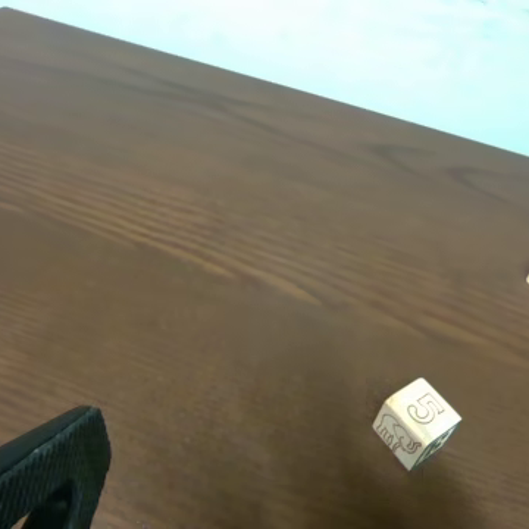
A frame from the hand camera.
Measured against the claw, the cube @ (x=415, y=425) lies right.
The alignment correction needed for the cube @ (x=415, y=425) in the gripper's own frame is 0.047 m right and 0.103 m down.
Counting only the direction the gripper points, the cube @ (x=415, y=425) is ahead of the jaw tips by 0.107 m.
